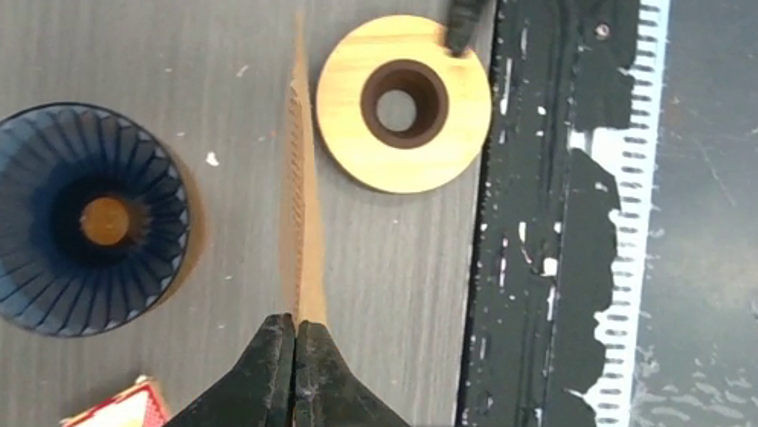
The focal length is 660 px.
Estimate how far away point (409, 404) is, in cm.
47.8
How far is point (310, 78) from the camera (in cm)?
46.5
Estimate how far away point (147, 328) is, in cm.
45.9
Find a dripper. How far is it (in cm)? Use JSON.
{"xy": [67, 220], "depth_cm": 32.6}
